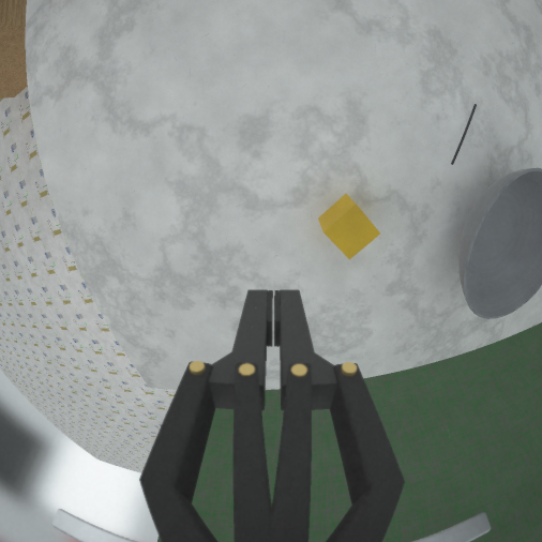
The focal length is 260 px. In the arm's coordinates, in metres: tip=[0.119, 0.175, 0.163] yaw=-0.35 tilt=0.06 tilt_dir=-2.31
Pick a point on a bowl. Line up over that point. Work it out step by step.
Bowl: pixel (511, 241)
Where the gripper would land: (277, 213)
Gap right in the picture ~ 0.297 m
Gap up in the picture ~ -0.018 m
Picture right, in the arm's axes = (cos(yaw), sin(yaw)) = (cos(-0.35), sin(-0.35)) = (0.939, -0.343)
Picture up, in the arm's axes = (-sin(yaw), cos(yaw)) = (0.343, 0.939)
Move = gap right * picture right + gap up * picture up = 0.297 * (0.939, -0.343) + (-0.018) * (0.343, 0.939) = (0.273, -0.119) m
Goal = tip + move = (0.119, 0.175) + (0.273, -0.119) = (0.392, 0.056) m
Length of the move = sqrt(0.273**2 + (-0.119)**2) = 0.298 m
Lined up before the move (within 0.02 m)? 0.298 >= 0.02, so no
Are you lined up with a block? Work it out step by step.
Block: pixel (347, 226)
Where the gripper would land: (277, 213)
Gap right in the picture ~ 0.057 m
Gap up in the picture ~ 0.001 m
Picture right, in the arm's axes = (cos(yaw), sin(yaw)) = (cos(-0.35), sin(-0.35)) = (0.939, -0.343)
Picture up, in the arm's axes = (-sin(yaw), cos(yaw)) = (0.343, 0.939)
Move = gap right * picture right + gap up * picture up = 0.057 * (0.939, -0.343) + 0.001 * (0.343, 0.939) = (0.054, -0.019) m
Goal = tip + move = (0.119, 0.175) + (0.054, -0.019) = (0.173, 0.156) m
Length of the move = sqrt(0.054**2 + (-0.019)**2) = 0.057 m
Lined up (within 0.02 m)? 0.057 >= 0.02, so no
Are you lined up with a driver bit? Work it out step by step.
Driver bit: pixel (464, 134)
Where the gripper would land: (277, 213)
Gap right in the picture ~ 0.184 m
Gap up in the picture ~ 0.093 m
Picture right, in the arm's axes = (cos(yaw), sin(yaw)) = (cos(-0.35), sin(-0.35)) = (0.939, -0.343)
Picture up, in the arm's axes = (-sin(yaw), cos(yaw)) = (0.343, 0.939)
Move = gap right * picture right + gap up * picture up = 0.184 * (0.939, -0.343) + 0.093 * (0.343, 0.939) = (0.205, 0.024) m
Goal = tip + move = (0.119, 0.175) + (0.205, 0.024) = (0.324, 0.199) m
Length of the move = sqrt(0.205**2 + 0.024**2) = 0.206 m
Lined up (within 0.02 m)? 0.206 >= 0.02, so no
